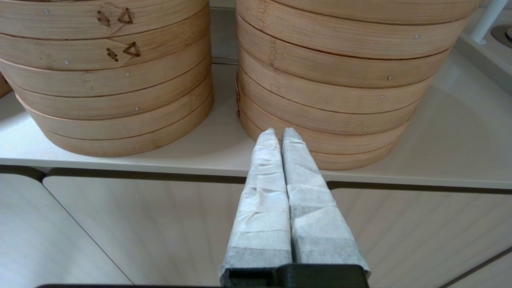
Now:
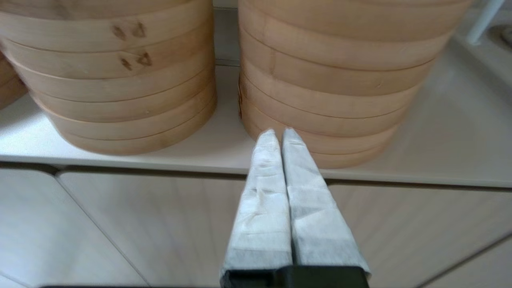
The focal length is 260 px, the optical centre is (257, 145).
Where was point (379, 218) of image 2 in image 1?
[387, 224]
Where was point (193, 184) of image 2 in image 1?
[187, 187]
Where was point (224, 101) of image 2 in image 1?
[220, 99]
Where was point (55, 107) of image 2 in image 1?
[34, 103]
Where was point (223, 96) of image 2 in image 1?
[220, 94]
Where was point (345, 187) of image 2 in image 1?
[351, 190]
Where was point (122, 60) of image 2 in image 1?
[107, 49]
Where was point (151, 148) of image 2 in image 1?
[142, 148]
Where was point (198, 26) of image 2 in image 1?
[192, 15]
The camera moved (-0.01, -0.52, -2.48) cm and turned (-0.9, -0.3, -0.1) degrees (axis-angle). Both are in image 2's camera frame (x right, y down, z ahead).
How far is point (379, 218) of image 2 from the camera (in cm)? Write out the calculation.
Match in image 1: (387, 224)
Lens distortion: small
With the camera's turn undone = (387, 224) rotated by (0.9, 0.3, 0.1) degrees = (388, 220)
Shift in x = 388 - 379 = 9 px, too small to triangulate
Depth by eye ≈ 34.4 cm
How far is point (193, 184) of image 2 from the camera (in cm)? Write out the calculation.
Match in image 1: (187, 187)
Lens distortion: small
With the camera's turn undone = (187, 187) rotated by (0.9, 0.3, 0.1) degrees = (189, 183)
Shift in x = 189 - 193 = -4 px, too small to triangulate
Depth by eye ≈ 33.1 cm
